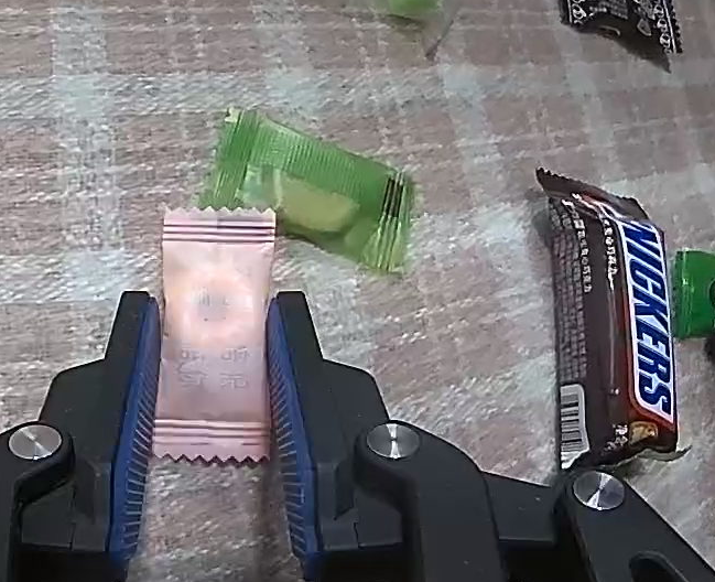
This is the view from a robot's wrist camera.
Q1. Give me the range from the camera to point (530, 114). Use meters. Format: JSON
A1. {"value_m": 0.179}

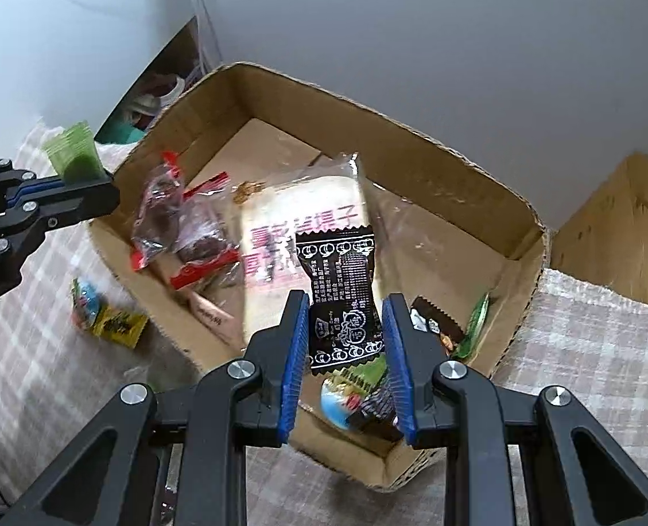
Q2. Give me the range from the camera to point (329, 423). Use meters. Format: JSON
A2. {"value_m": 0.194}

